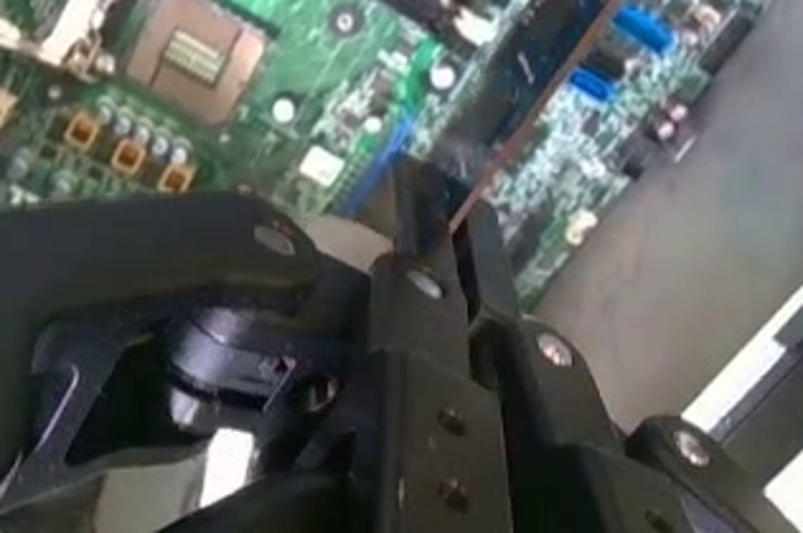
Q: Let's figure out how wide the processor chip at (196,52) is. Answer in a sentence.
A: A gripper closing on the processor chip at (196,52) needs an opening of about 4.0 centimeters.
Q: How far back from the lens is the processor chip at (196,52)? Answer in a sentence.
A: Relative to the camera, the processor chip at (196,52) sits at a depth of 34.7 centimeters.
